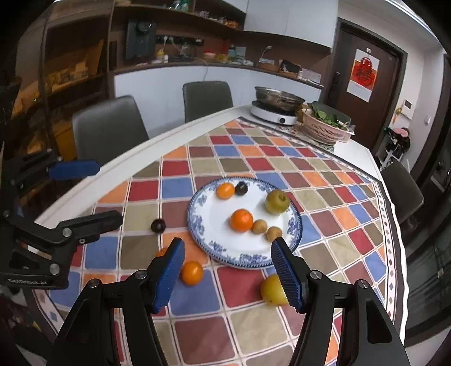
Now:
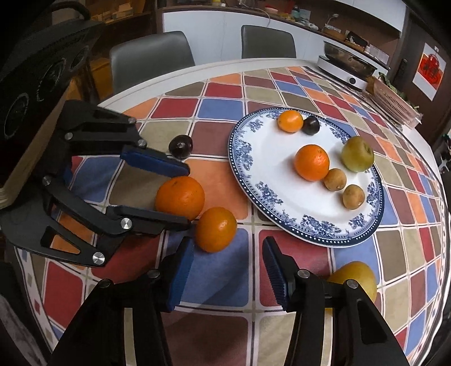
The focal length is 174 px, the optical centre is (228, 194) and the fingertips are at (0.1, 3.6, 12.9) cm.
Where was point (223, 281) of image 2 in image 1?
[203, 299]
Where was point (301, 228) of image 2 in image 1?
[239, 262]
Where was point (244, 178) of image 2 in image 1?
[201, 241]
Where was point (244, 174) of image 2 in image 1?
[200, 239]
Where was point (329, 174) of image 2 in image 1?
[254, 225]
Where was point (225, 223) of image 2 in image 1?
[196, 268]
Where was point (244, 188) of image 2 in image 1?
[202, 247]
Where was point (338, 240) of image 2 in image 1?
[265, 263]
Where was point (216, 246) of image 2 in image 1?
[193, 282]
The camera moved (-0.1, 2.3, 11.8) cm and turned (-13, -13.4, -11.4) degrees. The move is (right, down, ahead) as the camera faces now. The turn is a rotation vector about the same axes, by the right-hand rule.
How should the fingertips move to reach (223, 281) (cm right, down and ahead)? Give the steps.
In image 1: (203, 299)
Lens distortion: too large to triangulate
Depth by eye ≈ 12.3 cm
Right of the camera ≈ -0.3 cm
Down from the camera ≈ 6.8 cm
From the fingertips = (right, down, depth) − fingertips = (-0.3, 6.8, 12.3) − (0.1, 3.6, 12.9) = (-0.4, 3.2, -0.6) cm
Between the fingers? no
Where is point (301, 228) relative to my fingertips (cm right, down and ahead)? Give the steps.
In image 1: (239, 262)
Lens distortion: too large to triangulate
Depth by eye ≈ 13.7 cm
Right of the camera ≈ 6.3 cm
Down from the camera ≈ 2.9 cm
From the fingertips = (right, down, depth) − fingertips = (6.3, 2.9, 13.7) − (0.1, 3.6, 12.9) = (6.2, -0.7, 0.8) cm
Between the fingers? no
